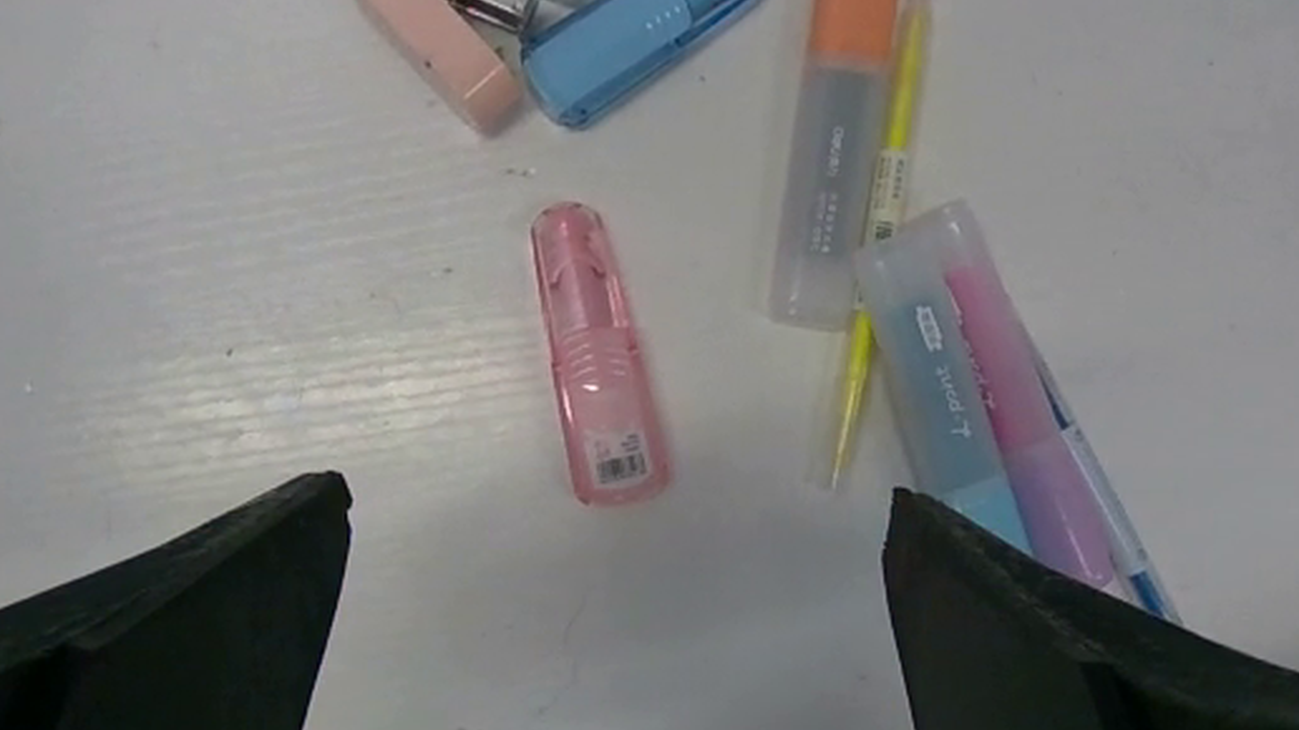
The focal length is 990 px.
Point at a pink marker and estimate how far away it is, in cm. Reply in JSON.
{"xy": [600, 356], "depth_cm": 27.1}
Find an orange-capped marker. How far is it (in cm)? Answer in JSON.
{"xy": [837, 124], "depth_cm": 27.7}
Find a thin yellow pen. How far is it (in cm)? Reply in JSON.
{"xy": [879, 227], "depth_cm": 29.1}
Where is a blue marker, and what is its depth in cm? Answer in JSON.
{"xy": [655, 23], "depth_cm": 27.5}
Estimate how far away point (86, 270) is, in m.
0.269
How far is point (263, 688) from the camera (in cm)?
12.0
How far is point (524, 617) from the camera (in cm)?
27.8
